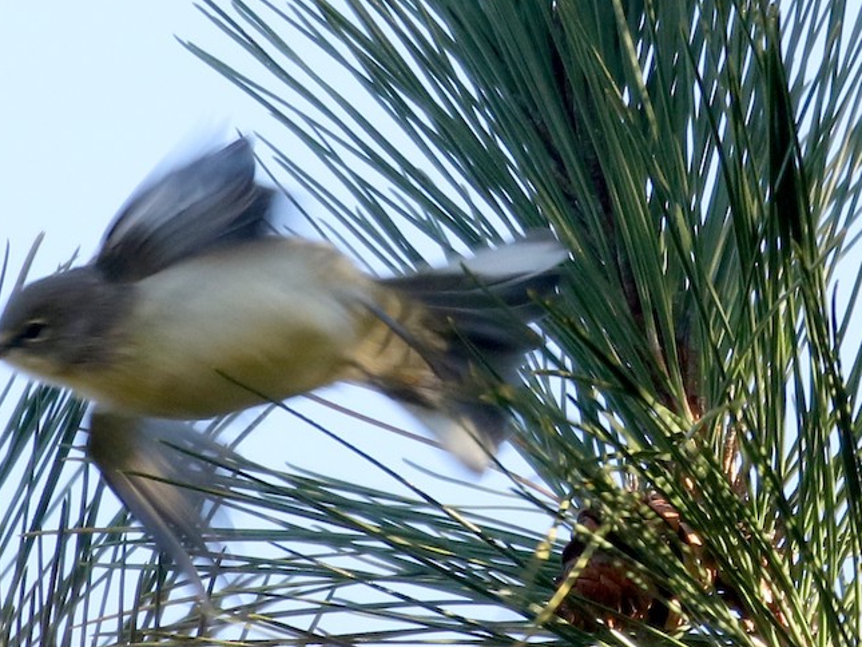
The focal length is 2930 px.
What gripper opening do I need for the pine cone?
a. 23 centimetres
b. 6 centimetres
c. 3 centimetres
d. 12 centimetres
c
what's the real distance the bird at (261, 330) to the pine cone at (623, 572)
a. 4 centimetres
b. 3 centimetres
c. 7 centimetres
d. 12 centimetres
d
Tell me the distance from the viewpoint to the bird.
a. 69 centimetres
b. 44 centimetres
a
